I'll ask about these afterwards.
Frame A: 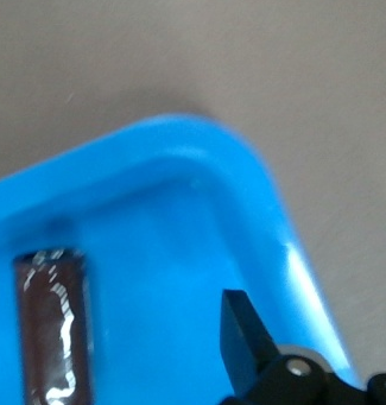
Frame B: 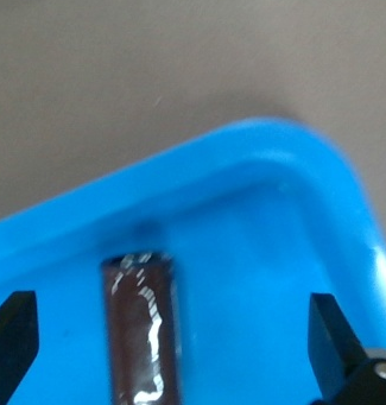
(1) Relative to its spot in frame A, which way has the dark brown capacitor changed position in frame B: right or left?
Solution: right
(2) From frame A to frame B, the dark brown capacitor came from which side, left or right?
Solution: left
